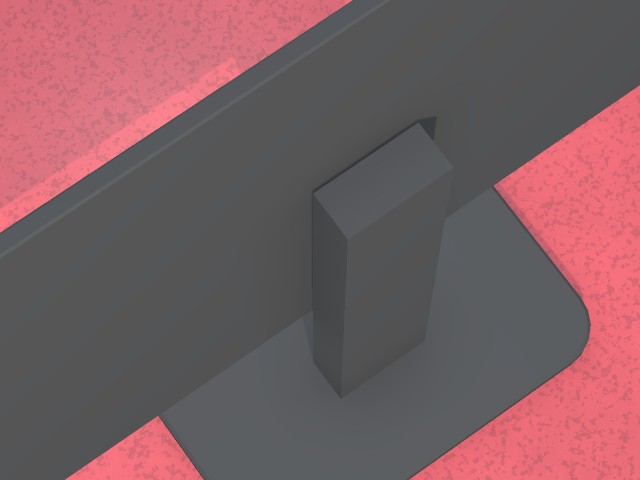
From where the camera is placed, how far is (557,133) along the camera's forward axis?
1.172 metres

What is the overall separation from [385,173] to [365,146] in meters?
0.015

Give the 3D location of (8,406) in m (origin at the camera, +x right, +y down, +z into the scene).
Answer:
(-0.129, 0.069, 0.975)

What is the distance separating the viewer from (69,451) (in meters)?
1.094

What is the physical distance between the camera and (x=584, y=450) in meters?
1.241

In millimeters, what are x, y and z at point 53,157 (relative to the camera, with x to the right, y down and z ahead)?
(-146, -45, 1291)

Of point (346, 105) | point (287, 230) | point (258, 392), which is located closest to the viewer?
point (346, 105)

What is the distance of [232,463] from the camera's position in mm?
1228

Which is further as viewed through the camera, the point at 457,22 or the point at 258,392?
the point at 258,392

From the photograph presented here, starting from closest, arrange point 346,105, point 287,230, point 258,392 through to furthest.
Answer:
1. point 346,105
2. point 287,230
3. point 258,392

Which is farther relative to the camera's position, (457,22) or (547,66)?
(547,66)

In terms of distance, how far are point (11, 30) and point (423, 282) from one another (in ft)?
1.041

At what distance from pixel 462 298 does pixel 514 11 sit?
323mm

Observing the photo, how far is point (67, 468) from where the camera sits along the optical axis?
3.666ft

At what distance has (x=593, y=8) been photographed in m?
1.027

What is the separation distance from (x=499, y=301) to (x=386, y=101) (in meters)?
0.325

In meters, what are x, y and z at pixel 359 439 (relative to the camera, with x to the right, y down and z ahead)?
(0.021, 0.104, 1.232)

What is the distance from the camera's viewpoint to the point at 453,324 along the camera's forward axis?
1.252m

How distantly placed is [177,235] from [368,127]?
9.6cm

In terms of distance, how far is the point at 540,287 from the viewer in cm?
125.8

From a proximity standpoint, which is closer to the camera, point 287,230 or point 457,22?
point 457,22

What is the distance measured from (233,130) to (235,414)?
0.395 meters

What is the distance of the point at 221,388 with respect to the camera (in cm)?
124.1
